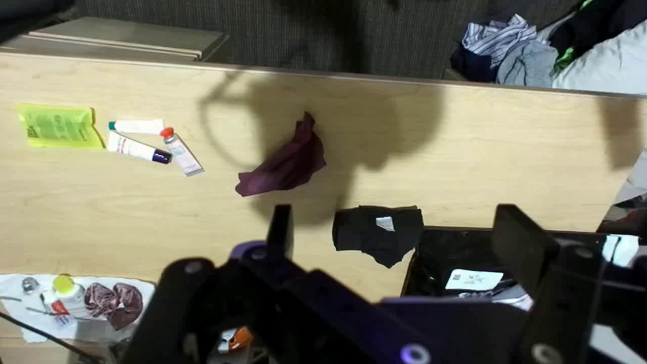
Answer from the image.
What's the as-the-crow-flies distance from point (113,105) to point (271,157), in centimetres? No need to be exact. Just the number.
22

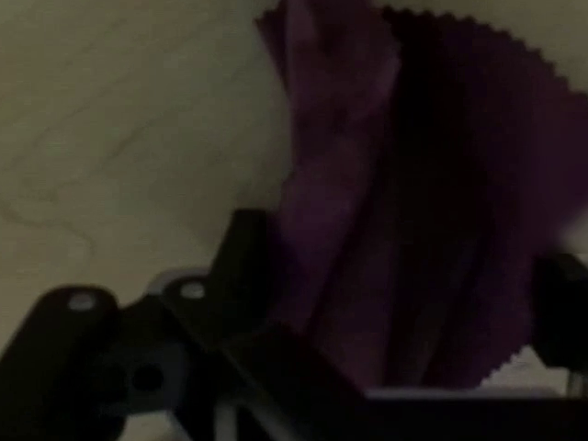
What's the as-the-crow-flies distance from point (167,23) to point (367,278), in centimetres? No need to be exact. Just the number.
7

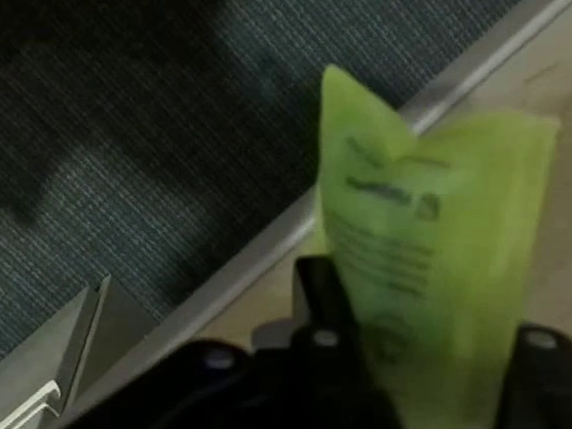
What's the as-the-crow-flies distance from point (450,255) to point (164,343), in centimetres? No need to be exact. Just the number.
10

